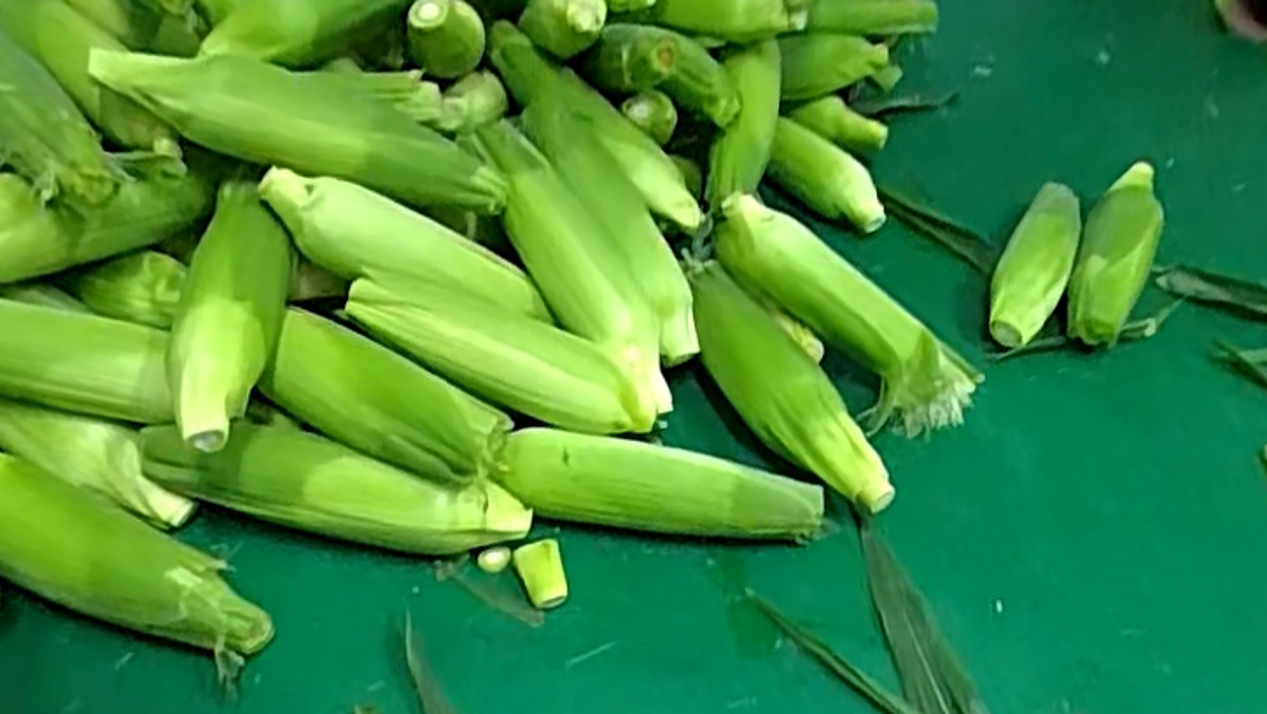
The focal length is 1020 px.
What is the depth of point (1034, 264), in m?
0.855
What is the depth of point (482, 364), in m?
0.611
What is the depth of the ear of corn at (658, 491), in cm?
63.9
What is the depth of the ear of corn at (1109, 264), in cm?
89.7
